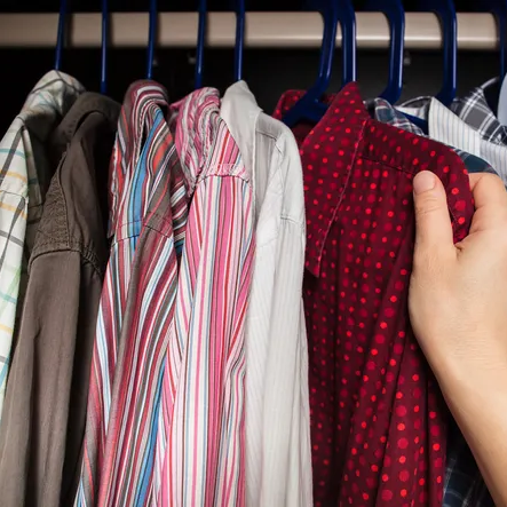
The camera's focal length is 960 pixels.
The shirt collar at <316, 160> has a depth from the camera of sixty-eight centimetres.
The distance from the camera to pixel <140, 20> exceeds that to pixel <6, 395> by sixteen centimetres.
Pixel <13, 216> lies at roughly sixty-four centimetres from the camera.
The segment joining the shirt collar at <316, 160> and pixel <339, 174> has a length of two centimetres.
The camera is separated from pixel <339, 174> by sixty-seven centimetres.
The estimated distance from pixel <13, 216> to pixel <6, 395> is twelve centimetres.
